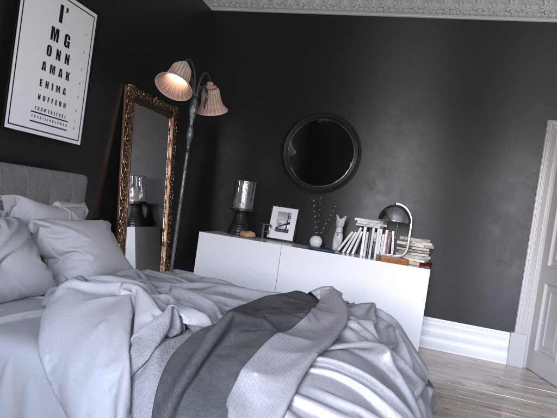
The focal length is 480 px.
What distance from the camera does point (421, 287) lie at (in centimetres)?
458

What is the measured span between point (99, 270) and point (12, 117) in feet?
3.90

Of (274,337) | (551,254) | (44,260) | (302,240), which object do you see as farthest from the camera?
(302,240)

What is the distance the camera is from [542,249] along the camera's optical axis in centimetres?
491

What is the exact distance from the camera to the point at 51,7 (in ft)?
11.1

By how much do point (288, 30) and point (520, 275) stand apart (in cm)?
371

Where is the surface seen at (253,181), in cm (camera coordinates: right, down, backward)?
(-29, -44, -572)

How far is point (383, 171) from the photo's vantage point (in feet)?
17.5

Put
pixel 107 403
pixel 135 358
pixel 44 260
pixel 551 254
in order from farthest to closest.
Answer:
pixel 551 254 > pixel 44 260 > pixel 135 358 > pixel 107 403

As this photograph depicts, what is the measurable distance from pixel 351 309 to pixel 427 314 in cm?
242

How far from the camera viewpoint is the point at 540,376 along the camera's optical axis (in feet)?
15.2

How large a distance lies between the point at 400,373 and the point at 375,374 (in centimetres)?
44

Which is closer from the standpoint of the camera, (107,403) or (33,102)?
(107,403)

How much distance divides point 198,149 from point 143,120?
1.25 m

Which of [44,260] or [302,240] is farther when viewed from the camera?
[302,240]

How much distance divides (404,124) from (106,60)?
3.10 metres

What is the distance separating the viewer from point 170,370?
175 centimetres

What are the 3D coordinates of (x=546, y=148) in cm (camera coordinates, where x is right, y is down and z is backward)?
(271, -71, -489)

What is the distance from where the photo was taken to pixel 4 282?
7.82 feet

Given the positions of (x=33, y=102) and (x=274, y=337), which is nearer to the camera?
(x=274, y=337)

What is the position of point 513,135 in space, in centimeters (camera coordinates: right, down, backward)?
(243, -86, -500)

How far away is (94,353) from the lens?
1.83 meters

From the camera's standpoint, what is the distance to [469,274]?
5086 millimetres
